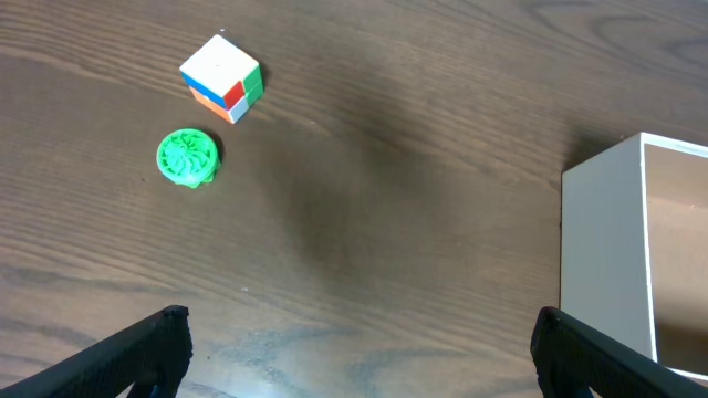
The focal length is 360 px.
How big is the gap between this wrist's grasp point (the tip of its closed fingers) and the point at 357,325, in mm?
243

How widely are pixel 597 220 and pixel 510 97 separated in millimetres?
171

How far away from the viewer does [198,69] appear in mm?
319

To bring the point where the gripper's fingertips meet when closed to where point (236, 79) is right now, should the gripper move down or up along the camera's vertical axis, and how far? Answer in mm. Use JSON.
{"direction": "up", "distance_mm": 142}

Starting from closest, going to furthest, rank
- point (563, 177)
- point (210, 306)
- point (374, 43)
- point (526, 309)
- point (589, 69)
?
point (210, 306), point (526, 309), point (563, 177), point (374, 43), point (589, 69)

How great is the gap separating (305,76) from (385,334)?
0.276 metres

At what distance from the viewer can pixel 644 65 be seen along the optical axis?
0.456 m

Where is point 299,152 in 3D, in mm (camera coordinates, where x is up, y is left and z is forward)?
(48, 58, 364)

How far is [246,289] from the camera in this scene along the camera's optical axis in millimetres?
321

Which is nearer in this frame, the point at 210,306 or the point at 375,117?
the point at 210,306

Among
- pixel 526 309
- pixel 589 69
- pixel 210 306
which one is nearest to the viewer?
pixel 210 306

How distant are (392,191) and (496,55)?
222 millimetres

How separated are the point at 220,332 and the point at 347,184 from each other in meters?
0.178

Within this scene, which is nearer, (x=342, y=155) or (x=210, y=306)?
(x=210, y=306)

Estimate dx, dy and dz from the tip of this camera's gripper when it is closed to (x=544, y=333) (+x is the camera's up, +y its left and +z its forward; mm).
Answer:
(0, -48, -6)

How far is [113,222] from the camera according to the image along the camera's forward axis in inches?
12.69

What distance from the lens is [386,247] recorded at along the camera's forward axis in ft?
1.143

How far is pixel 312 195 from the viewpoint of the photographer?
1.159 feet

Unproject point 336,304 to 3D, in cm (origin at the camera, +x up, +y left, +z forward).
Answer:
(-9.6, 1.8, 32.7)

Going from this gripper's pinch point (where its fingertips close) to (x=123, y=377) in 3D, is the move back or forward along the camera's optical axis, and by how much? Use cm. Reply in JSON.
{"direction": "back", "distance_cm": 2.5}

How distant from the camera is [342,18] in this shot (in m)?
0.419

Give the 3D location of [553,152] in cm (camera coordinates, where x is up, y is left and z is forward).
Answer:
(5.4, -22.2, 40.3)

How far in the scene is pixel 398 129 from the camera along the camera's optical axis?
38.6 centimetres

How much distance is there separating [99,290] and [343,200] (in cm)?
22.8

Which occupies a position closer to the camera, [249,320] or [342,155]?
[249,320]

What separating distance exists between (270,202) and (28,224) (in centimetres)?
21.0

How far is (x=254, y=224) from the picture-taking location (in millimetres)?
338
